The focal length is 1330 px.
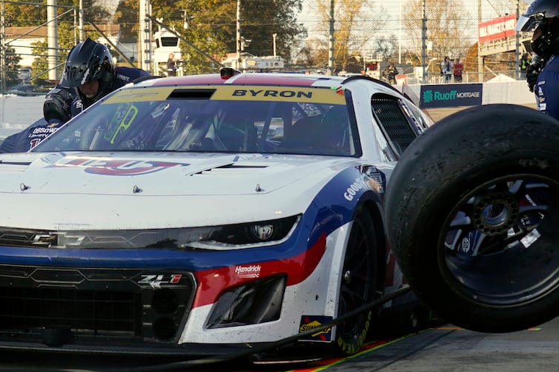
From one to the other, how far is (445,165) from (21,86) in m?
21.1

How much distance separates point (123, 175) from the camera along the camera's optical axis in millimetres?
5642

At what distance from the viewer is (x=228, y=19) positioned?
115 ft

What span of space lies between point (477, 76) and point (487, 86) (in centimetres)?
39

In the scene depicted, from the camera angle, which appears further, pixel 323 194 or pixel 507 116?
pixel 323 194

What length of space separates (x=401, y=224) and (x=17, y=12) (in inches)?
971

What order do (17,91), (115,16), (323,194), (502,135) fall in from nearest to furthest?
(502,135)
(323,194)
(17,91)
(115,16)

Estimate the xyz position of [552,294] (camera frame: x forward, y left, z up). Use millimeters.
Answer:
(4319, -879, -350)

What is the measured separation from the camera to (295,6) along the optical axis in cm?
3303

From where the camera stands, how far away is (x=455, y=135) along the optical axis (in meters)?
4.12

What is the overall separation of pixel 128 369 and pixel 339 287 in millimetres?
911

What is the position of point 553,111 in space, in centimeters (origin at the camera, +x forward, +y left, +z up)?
(729, -149, 41)

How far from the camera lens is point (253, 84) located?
6.89 metres

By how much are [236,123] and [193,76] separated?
65 centimetres

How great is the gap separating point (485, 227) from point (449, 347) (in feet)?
6.09

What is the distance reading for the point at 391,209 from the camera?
4.21 m

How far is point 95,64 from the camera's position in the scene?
9.08 meters

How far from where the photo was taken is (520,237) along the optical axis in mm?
4308

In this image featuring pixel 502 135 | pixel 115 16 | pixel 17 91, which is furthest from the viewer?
pixel 115 16

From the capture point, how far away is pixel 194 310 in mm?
5113

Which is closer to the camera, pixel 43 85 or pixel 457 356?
pixel 457 356

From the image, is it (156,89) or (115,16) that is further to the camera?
(115,16)

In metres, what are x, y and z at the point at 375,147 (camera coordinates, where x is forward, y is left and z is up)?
(6.48, -0.47, 0.19)
